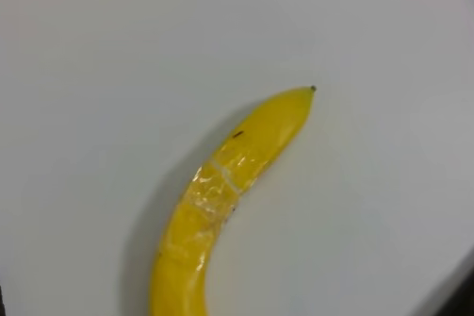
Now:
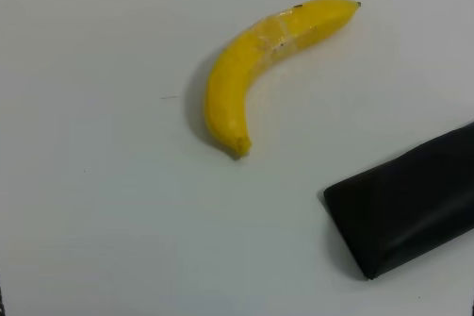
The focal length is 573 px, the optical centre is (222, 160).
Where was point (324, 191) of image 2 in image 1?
out of view
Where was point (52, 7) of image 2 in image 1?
out of view
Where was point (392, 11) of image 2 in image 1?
[353, 68]
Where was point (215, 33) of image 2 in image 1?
[127, 184]
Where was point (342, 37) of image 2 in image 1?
[300, 135]
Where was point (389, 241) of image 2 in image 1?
out of view
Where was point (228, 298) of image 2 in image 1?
out of view
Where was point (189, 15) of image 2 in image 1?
[80, 162]
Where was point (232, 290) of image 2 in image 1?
out of view
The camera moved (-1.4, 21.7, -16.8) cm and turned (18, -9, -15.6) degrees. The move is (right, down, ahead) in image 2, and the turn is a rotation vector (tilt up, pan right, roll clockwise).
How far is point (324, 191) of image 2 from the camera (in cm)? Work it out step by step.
Same point in image 1: out of view, so can't triangulate
Estimated depth ≈ 40.4 cm
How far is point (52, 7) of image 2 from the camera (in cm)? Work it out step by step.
Same point in image 1: out of view, so can't triangulate
Estimated depth ≈ 49.9 cm
